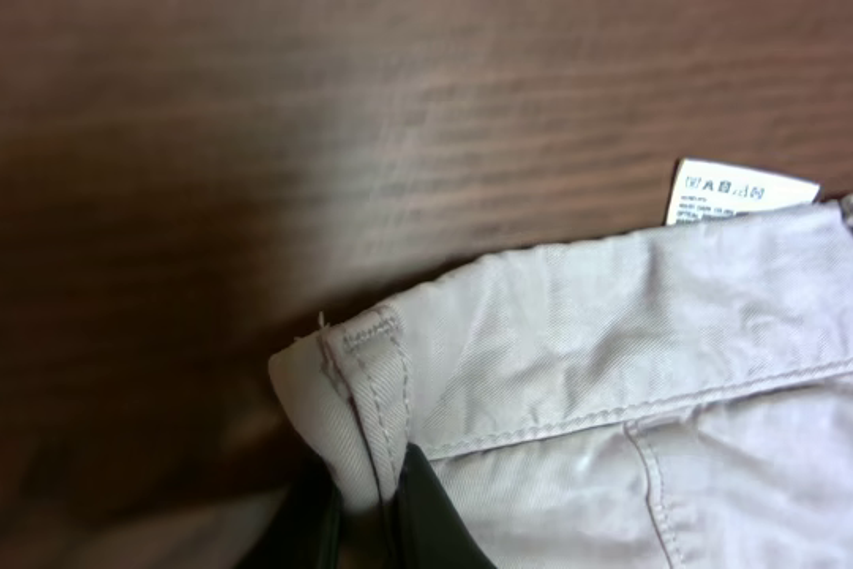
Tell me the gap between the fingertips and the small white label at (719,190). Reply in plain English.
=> From the fingertips, the distance to the small white label at (719,190) comes to 9.8 centimetres.
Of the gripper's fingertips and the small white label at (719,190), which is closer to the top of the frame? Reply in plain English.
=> The small white label at (719,190) is closer to the top edge than the gripper's fingertips.
